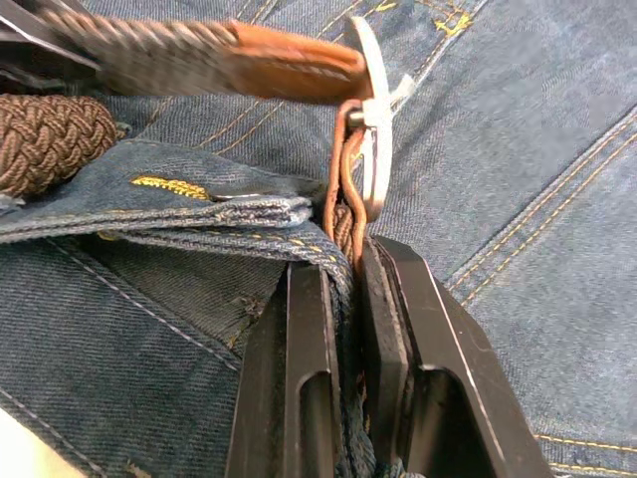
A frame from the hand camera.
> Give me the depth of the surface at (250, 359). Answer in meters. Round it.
0.06 m
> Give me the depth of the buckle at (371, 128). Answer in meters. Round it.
0.08 m
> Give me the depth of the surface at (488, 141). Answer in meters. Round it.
0.15 m
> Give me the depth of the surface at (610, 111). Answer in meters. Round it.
0.17 m
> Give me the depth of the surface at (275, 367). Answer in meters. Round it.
0.06 m
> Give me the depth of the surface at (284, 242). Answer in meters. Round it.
0.08 m
